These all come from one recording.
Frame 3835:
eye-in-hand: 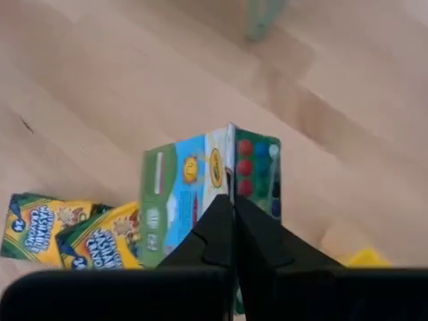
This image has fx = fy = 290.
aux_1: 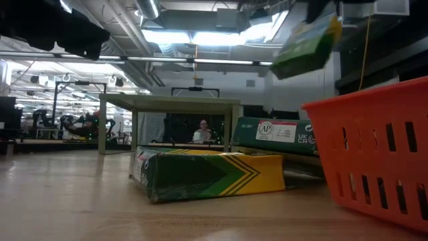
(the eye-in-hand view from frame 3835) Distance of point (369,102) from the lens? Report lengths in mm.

~330mm

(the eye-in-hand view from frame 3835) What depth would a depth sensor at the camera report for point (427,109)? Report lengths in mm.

~322mm

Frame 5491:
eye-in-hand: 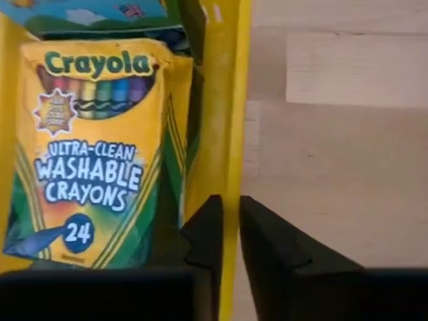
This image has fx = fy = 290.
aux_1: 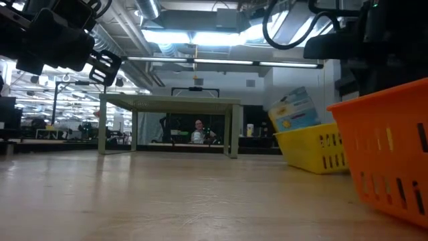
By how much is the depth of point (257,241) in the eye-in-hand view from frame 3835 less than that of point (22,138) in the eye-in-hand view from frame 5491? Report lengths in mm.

31mm

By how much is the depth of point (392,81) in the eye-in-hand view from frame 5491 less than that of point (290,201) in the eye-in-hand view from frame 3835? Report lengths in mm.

139mm

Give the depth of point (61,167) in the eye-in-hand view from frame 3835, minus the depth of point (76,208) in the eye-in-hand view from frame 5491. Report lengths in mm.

256mm

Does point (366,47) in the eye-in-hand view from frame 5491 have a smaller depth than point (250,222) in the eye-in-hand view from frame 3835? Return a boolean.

False

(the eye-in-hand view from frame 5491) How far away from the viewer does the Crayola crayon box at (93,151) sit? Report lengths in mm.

~98mm

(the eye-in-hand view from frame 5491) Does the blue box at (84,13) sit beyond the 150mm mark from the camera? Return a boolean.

False

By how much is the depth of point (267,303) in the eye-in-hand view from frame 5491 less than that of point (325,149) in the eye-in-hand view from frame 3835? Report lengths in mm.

251mm

